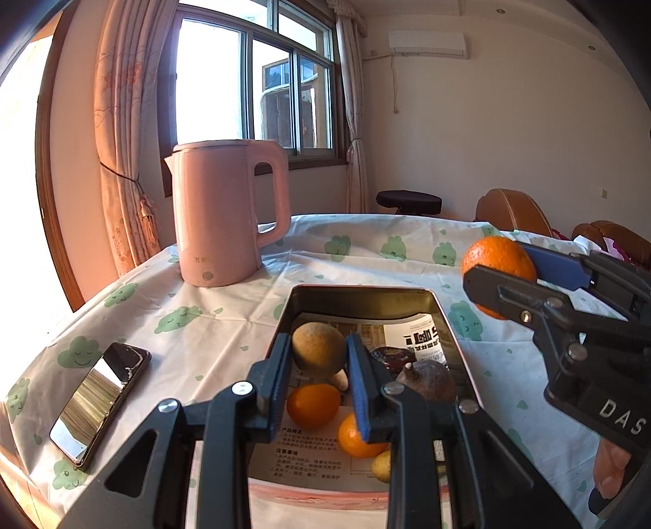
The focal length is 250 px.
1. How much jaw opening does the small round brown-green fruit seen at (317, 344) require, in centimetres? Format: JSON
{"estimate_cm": 2.4}
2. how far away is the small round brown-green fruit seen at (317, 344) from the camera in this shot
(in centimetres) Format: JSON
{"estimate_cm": 10.5}
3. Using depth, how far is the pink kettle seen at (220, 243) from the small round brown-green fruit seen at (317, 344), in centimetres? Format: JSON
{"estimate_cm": 27.7}
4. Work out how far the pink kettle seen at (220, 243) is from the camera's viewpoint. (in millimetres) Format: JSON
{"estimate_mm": 332}
